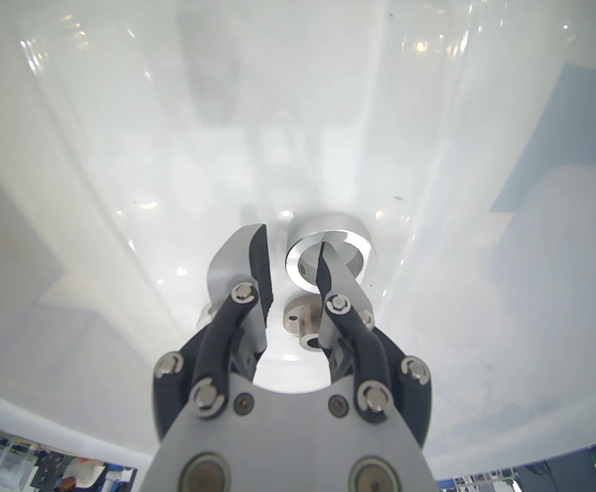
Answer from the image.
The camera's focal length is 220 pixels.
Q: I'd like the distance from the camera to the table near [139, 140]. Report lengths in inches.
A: The table near [139, 140] is at a depth of 4 inches.
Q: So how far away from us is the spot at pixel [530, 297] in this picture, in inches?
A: The spot at pixel [530, 297] is at a depth of 7 inches.
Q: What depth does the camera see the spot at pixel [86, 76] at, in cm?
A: Seen from the camera, the spot at pixel [86, 76] lies at a depth of 8 centimetres.
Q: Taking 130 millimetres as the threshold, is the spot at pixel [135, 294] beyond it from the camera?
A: Yes.
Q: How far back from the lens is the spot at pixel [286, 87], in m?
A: The distance between the lens and the spot at pixel [286, 87] is 0.08 metres.
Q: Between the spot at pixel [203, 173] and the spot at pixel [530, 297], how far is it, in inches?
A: Going straight from the spot at pixel [530, 297] to the spot at pixel [203, 173] covers 10 inches.
